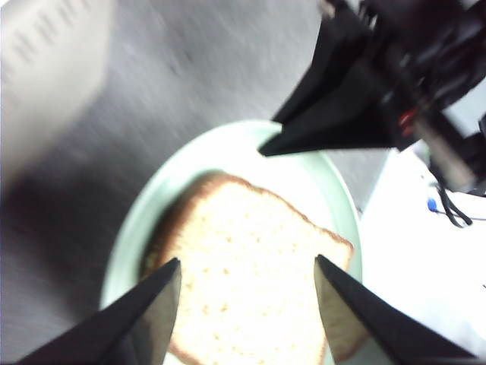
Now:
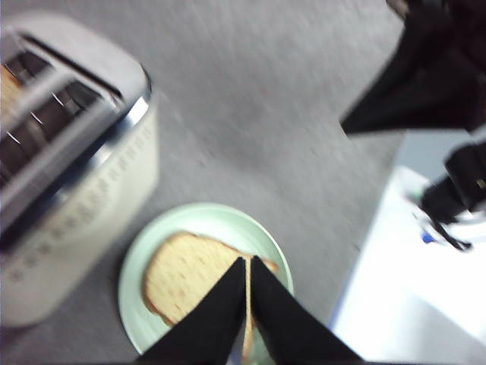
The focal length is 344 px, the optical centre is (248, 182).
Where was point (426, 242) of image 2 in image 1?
[430, 210]
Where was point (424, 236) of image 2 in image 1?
[429, 202]
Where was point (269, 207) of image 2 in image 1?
hidden
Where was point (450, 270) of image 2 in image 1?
[448, 244]
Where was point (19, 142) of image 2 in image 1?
out of view
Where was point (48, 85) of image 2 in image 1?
out of view
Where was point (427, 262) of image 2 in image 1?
[427, 234]
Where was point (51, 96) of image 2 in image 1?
out of view
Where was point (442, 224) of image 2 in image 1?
[446, 190]
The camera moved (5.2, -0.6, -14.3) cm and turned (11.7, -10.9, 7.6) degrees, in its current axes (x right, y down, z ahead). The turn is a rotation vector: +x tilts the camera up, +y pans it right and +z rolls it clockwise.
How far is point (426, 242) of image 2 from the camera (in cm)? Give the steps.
In image 1: (430, 210)
Lens distortion: small
Without the rotation = (430, 210) rotated by (-11.7, 10.9, -7.6) degrees = (541, 258)
Parallax in x = 541 − 426 = 115 px
Pixels from centre = 541 − 248 = 293 px
Depth = (focal length × move right − pixels from centre × move ahead) / parallax = (344 × 5.2 − 293 × (-14.3)) / 115 = (1788.8 − (-4189.9)) / 115 = 5978.7 / 115 = 52.0 cm
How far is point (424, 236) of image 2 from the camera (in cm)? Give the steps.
In image 1: (429, 202)
Lens distortion: small
Without the rotation = (429, 202) rotated by (-11.7, 10.9, -7.6) degrees = (537, 249)
Parallax in x = 537 − 424 = 113 px
Pixels from centre = 537 − 248 = 289 px
Depth = (focal length × move right − pixels from centre × move ahead) / parallax = (344 × 5.2 − 289 × (-14.3)) / 113 = (1788.8 − (-4132.7)) / 113 = 5921.5 / 113 = 52.4 cm
